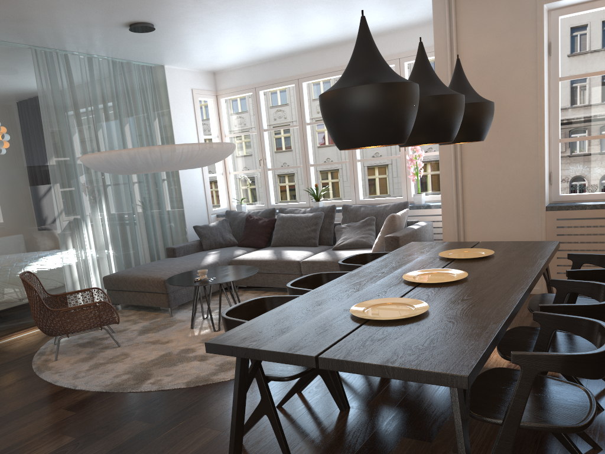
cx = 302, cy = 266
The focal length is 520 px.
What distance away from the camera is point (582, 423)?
182 cm

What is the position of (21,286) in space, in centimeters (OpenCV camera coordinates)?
(-275, 20, 512)

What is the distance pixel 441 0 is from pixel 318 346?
4054 mm

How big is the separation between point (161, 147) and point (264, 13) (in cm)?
165

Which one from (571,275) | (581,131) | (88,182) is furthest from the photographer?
(581,131)

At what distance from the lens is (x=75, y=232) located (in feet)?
18.4

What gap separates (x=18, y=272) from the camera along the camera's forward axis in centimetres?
508

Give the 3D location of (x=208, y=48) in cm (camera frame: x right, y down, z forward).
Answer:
(-108, -249, 597)

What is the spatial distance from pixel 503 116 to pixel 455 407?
12.1ft

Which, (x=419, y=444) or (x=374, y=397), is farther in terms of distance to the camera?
(x=374, y=397)

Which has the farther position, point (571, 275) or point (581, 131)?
point (581, 131)

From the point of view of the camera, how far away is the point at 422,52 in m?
2.67

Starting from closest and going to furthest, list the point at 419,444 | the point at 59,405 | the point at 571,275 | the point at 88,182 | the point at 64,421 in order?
the point at 419,444 < the point at 571,275 < the point at 64,421 < the point at 59,405 < the point at 88,182

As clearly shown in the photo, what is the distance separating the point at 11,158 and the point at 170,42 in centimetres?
201

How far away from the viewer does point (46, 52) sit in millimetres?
5296

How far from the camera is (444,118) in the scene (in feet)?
8.46

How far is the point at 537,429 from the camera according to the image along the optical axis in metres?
1.83

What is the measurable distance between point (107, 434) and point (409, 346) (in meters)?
1.91

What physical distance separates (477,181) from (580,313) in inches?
114

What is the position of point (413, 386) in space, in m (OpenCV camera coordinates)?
(0.67, 0.73, 3.15)

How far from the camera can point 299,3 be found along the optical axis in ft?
15.3

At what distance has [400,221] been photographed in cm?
518

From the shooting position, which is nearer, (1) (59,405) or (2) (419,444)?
(2) (419,444)
